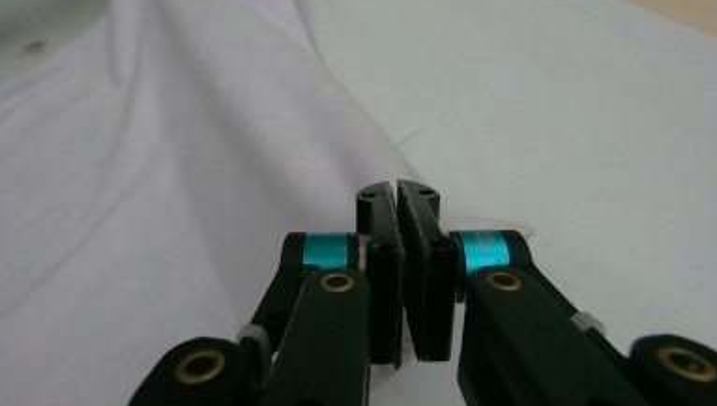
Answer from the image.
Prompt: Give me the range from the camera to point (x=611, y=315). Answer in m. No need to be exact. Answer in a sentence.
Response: The scene depth at point (x=611, y=315) is 0.16m.

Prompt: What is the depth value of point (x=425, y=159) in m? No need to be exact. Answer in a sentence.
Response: The camera is separated from point (x=425, y=159) by 0.21m.

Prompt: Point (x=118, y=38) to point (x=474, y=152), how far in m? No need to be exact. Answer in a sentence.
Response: Taking depth into account, point (x=118, y=38) and point (x=474, y=152) are 0.29m apart.

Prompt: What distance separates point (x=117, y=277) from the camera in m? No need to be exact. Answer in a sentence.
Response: In camera coordinates, point (x=117, y=277) has a depth of 0.20m.

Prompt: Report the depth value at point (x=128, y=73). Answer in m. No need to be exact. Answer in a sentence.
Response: From the viewpoint of this photo, point (x=128, y=73) is 0.29m away.

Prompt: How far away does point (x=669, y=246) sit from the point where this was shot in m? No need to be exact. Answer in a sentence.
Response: From the viewpoint of this photo, point (x=669, y=246) is 0.17m away.

